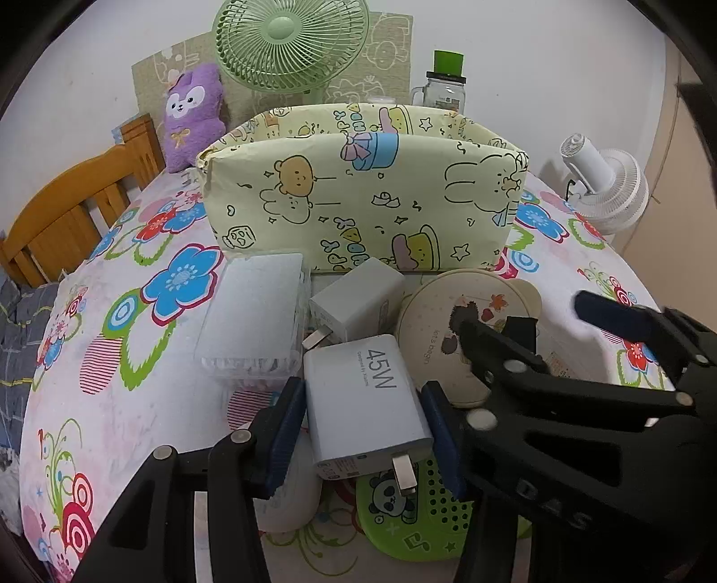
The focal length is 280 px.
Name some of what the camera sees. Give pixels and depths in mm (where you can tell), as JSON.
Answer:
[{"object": "green fan", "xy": [287, 40]}, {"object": "box", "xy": [358, 197], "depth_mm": 142}, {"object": "purple plush", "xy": [191, 114], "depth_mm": 323}, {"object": "jar", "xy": [442, 88], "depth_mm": 341}, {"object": "panda", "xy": [403, 506], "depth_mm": 97}, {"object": "wooden chair", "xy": [75, 210]}]

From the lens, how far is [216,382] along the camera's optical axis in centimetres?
14.3

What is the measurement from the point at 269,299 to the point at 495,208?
144 millimetres

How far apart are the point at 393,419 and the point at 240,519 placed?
6.5cm

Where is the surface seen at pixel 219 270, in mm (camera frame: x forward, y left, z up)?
(203, 116, 36)

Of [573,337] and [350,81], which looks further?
[350,81]

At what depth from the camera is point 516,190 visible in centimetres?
13.6

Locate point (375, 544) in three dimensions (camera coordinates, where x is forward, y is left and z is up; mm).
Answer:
(87, -6, -98)

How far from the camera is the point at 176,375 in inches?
5.65

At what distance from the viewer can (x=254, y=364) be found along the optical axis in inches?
4.68

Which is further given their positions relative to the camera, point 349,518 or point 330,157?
point 330,157

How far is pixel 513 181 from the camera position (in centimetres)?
13.1

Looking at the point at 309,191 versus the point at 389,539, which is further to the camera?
the point at 309,191

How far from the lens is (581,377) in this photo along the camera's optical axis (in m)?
0.138

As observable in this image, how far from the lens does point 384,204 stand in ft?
0.478

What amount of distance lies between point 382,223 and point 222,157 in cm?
9.9

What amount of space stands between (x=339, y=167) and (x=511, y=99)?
68.1cm

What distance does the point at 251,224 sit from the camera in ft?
0.506
